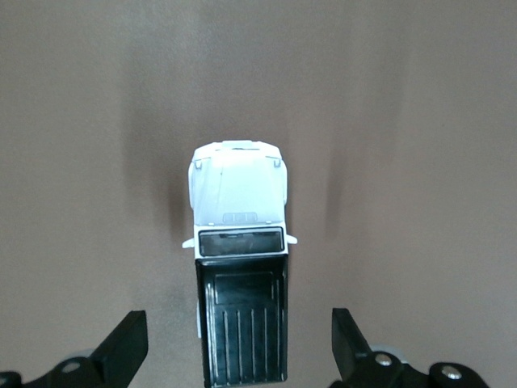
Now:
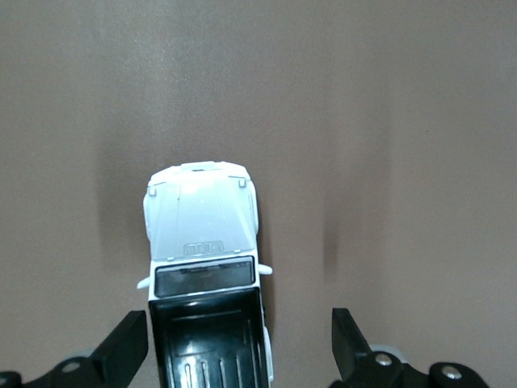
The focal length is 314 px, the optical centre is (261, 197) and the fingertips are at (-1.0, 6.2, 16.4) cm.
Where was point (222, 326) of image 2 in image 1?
[255, 284]
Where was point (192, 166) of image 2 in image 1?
[232, 143]
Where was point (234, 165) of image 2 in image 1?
[270, 145]
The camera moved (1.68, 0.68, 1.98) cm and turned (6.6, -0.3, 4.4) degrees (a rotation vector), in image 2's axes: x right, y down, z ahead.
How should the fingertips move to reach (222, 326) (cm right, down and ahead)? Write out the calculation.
Same point in image 1: (255, 284)
Lens distortion: small
Without the rotation = (255, 284) rotated by (-6.6, 0.3, -4.4) degrees = (265, 325)
Parallax in x = 265 - 222 = 43 px
Pixels from centre = 265 - 261 = 4 px
Depth = (focal length * move right - pixels from centre * move ahead) / parallax = (314 * 1.68 - 4 * 1.98) / 43 = (527.52 - 7.92) / 43 = 519.6 / 43 = 12.1 cm
Right of the camera = (x - centre x) * depth / focal length = (222 - 261) * 12.1 / 314 = -1.5 cm
Down from the camera = (y - centre y) * depth / focal length = (326 - 197) * 12.1 / 314 = 5.0 cm
From the fingertips = (right, down, depth) - fingertips = (-1.5, 5.0, 12.1) - (-1.0, 6.2, 16.4) = (-0.5, -1.2, -4.3) cm
Would the fingertips close on that exact spot? maybe
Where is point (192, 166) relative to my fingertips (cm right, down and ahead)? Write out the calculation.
Same point in image 1: (232, 143)
Lens distortion: small
Without the rotation = (232, 143) rotated by (-6.6, 0.3, -4.4) degrees = (231, 182)
Parallax in x = 231 - 192 = 39 px
Pixels from centre = 231 - 261 = -30 px
Depth = (focal length * move right - pixels from centre * move ahead) / parallax = (314 * 1.68 - (-30) * 1.98) / 39 = (527.52 - (-59.4)) / 39 = 586.92 / 39 = 15.0 cm
Right of the camera = (x - centre x) * depth / focal length = (192 - 261) * 15.0 / 314 = -3.3 cm
Down from the camera = (y - centre y) * depth / focal length = (166 - 197) * 15.0 / 314 = -1.5 cm
From the fingertips = (right, down, depth) - fingertips = (-3.3, -1.5, 15.0) - (-1.0, 6.2, 16.4) = (-2.3, -7.7, -1.4) cm
Would the fingertips close on that exact spot? no
